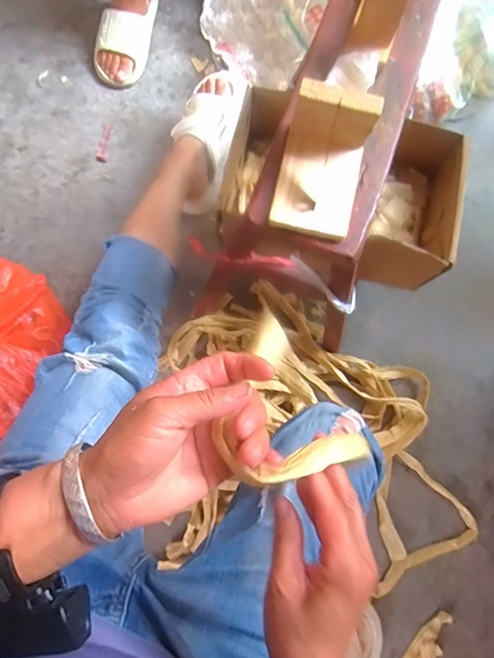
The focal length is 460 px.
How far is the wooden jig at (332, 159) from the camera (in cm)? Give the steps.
Endpoints: (344, 88), (306, 234)
True span ~ 13.8 cm
Apparent span = sqrt((344 - 306)**2 + (234 - 88)**2) = 151 px
Distance = focal length * true span / apparent span = 460 * 13.8 / 151 = 42.0 cm
